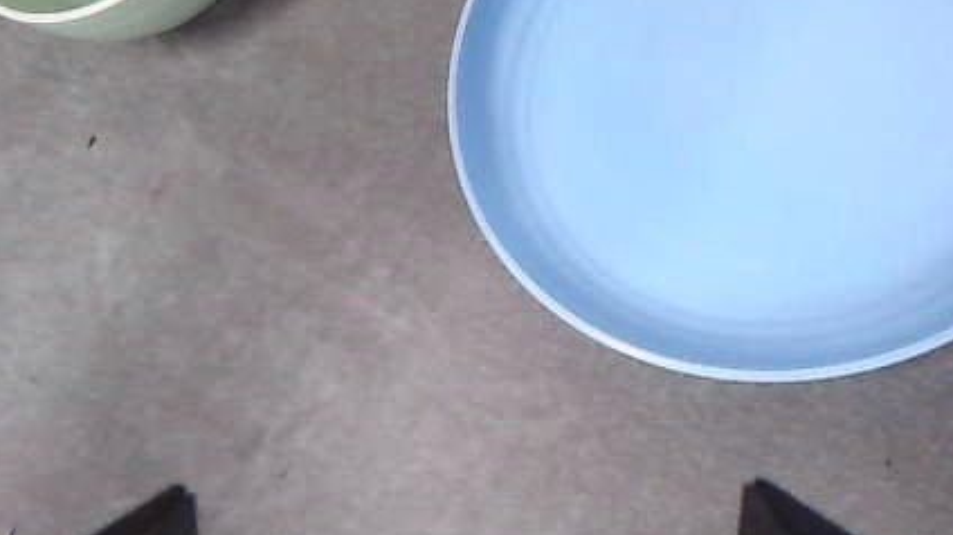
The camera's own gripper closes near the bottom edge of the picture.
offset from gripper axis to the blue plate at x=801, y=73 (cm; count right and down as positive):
10.6, -1.5
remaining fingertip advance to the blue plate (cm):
22.1
